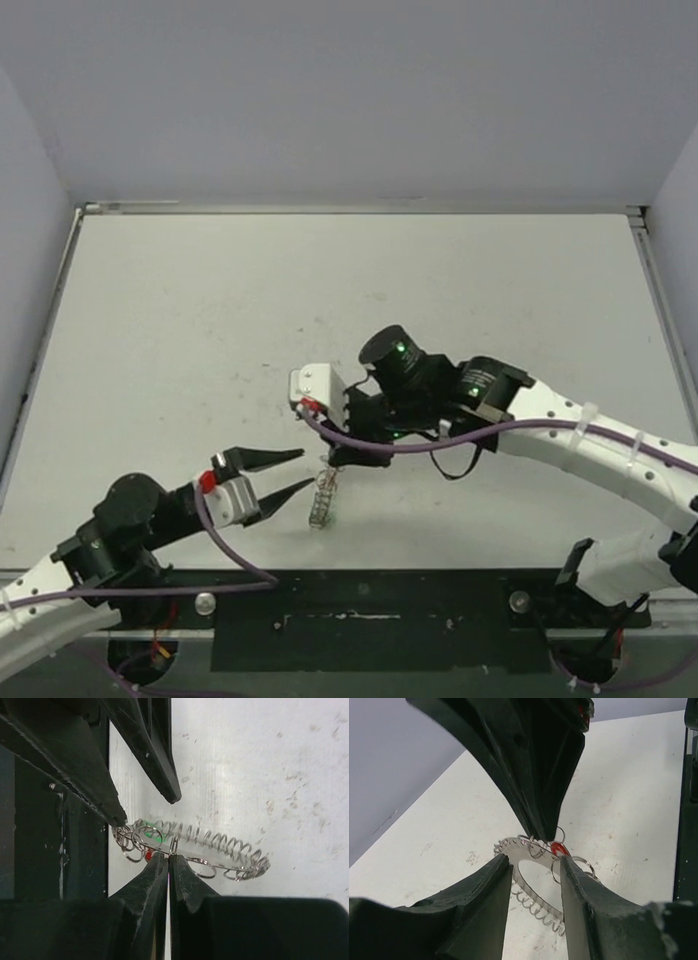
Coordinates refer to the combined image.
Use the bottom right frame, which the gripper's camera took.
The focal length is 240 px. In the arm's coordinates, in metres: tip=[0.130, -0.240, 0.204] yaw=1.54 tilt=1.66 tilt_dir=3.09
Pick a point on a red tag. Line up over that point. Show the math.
Red tag: pixel (558, 848)
Spot straight below the gripper: (585, 956)
Offset right in the image ≈ 0.011 m, ignoring height (the point only appears left of the landing spot because of the viewpoint)
Offset up in the image ≈ 0.025 m
Image right, in the arm's axes = (cos(yaw), sin(yaw)) = (cos(1.54), sin(1.54)) = (0.031, 1.000)
Image up, in the arm's axes = (-sin(yaw), cos(yaw)) = (-1.000, 0.031)
Move = offset right × image right + offset up × image up = 0.011 × (0.031, 1.000) + 0.025 × (-1.000, 0.031) = (-0.025, 0.012) m
New position = tip + move = (0.130, -0.240) + (-0.025, 0.012) = (0.105, -0.228) m
Distance to move = √((-0.025)² + 0.012²) = 0.028 m
Lined up to begin with (within 0.02 m)? 0.028 ≥ 0.02, so no
